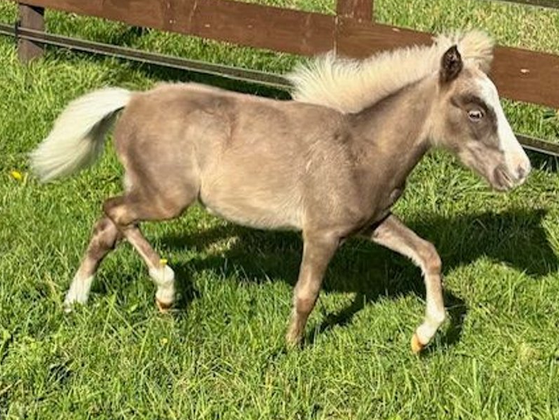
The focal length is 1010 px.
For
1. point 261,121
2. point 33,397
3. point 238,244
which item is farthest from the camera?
point 238,244

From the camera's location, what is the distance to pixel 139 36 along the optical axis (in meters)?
8.42

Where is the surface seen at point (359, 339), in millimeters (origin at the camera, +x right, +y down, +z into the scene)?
(340, 549, 4311)

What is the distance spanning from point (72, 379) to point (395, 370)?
4.13ft

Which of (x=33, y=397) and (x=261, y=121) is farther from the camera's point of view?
(x=261, y=121)

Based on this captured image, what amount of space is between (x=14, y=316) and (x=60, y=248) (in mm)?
712

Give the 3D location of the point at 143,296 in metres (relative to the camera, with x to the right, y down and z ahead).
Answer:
(-0.61, 0.38, 4.54)

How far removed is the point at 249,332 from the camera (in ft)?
14.0

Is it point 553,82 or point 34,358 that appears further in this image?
point 553,82

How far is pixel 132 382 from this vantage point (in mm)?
3825

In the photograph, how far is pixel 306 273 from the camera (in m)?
4.24

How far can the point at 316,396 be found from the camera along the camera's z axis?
12.7 feet

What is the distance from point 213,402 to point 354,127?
134cm

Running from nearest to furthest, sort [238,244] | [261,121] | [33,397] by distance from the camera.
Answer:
[33,397]
[261,121]
[238,244]

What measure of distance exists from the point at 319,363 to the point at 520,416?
809 mm

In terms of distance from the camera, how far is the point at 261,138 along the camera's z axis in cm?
436

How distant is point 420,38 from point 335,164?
5.77ft

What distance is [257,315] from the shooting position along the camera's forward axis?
4.44 m

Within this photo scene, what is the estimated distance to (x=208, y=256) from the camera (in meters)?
5.12

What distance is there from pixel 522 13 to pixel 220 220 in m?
3.59

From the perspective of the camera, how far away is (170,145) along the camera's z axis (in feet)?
14.3

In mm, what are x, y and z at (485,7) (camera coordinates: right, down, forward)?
(1685, -1656, 8237)

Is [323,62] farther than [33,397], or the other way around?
[323,62]
